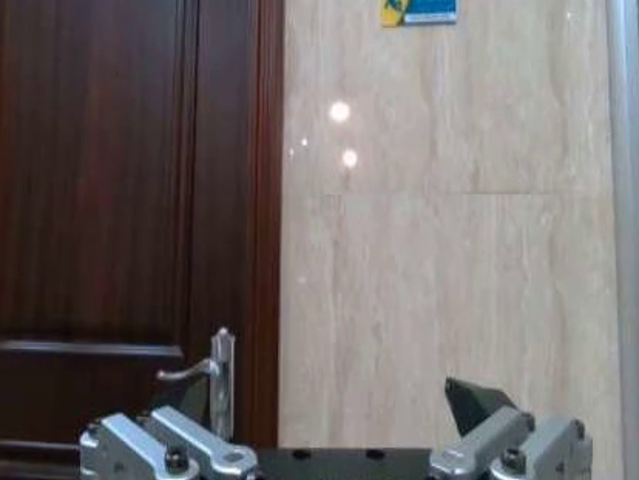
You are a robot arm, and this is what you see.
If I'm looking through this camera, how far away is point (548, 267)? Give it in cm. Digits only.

77

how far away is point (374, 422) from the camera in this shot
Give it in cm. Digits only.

77

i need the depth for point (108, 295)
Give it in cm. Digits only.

92

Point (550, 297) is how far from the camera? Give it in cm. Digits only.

76

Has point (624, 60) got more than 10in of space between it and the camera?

yes

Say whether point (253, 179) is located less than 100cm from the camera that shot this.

yes

